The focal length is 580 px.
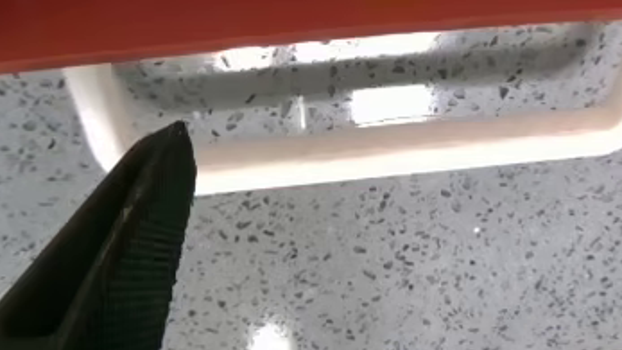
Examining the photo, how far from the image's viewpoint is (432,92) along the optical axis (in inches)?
7.14

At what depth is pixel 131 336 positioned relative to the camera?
9.0cm

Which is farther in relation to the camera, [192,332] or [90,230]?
[192,332]

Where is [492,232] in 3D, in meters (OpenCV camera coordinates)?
(0.069, 0.022, 0.213)

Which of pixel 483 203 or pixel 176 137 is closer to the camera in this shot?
pixel 176 137

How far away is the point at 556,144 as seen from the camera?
0.500 feet

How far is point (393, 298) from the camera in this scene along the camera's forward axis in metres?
0.229

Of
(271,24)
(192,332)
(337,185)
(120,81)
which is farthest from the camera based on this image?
(192,332)

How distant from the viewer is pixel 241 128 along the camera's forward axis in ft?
0.608

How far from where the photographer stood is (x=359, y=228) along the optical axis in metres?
0.209

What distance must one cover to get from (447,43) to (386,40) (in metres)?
0.019

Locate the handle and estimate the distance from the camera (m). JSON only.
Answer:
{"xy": [402, 151], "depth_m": 0.153}

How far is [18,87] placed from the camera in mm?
176

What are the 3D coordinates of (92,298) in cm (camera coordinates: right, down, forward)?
(-2.9, 1.6, 8.0)

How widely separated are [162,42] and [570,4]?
2.87 inches

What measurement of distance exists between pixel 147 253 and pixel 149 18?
4.6 cm

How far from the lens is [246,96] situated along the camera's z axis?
0.180 meters
